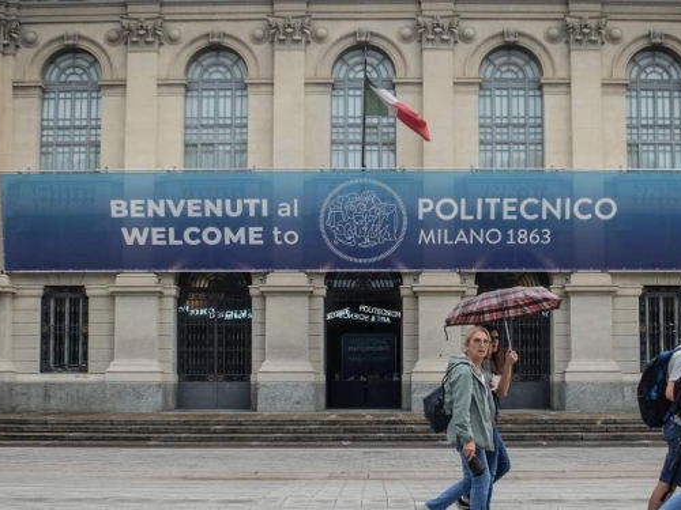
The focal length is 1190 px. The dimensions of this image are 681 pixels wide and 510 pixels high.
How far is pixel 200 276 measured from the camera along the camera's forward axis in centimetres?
3525

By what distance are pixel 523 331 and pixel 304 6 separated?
11467mm

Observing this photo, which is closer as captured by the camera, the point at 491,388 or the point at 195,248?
the point at 491,388

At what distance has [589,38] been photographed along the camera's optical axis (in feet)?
113

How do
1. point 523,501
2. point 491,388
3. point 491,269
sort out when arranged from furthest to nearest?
point 491,269
point 523,501
point 491,388

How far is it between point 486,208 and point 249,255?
6919 millimetres

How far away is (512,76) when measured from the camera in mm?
35162

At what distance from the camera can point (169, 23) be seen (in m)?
35.2

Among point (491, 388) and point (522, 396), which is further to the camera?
point (522, 396)

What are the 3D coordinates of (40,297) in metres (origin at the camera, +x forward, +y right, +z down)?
(35.00, -8.76, 1.23)

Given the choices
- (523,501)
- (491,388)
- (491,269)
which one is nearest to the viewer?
(491,388)

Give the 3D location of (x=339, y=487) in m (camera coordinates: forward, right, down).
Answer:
(17.98, -0.01, 3.52)

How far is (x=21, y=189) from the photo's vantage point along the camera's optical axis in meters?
34.9

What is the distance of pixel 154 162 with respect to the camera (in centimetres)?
3470

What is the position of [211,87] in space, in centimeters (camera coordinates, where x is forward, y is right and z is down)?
(3546, -382, -498)

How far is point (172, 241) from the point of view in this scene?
1356 inches

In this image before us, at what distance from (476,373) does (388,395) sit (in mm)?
23394

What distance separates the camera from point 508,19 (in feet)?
114

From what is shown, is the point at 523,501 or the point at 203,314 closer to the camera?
the point at 523,501

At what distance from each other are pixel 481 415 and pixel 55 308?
25357mm

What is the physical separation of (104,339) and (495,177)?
12173mm

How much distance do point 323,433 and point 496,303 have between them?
12.2 metres

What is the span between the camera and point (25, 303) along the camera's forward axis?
1377 inches
